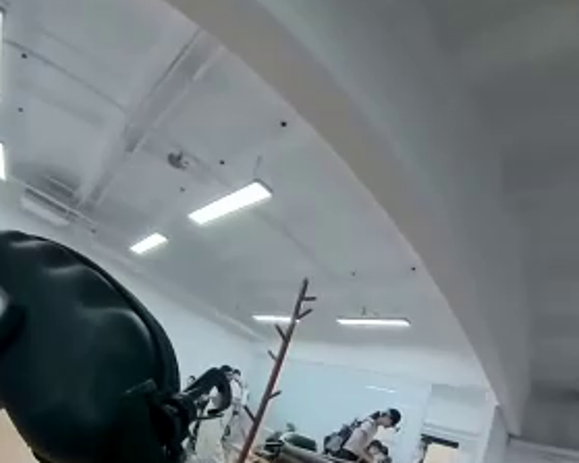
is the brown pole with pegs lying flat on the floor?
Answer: no
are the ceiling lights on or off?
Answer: on
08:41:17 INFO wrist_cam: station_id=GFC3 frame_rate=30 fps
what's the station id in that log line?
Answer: GFC3
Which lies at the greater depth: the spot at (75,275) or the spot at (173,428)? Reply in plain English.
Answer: Checking the spot at (75,275) against the spot at (173,428), the farther from the camera turns out to be the spot at (75,275).
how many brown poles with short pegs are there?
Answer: one
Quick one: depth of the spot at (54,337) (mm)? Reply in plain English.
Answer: The spot at (54,337) appears at a camera distance of 80 mm.
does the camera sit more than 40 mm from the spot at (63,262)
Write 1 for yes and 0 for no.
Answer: 1
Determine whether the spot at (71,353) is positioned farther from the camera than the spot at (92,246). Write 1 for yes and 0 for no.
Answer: 0
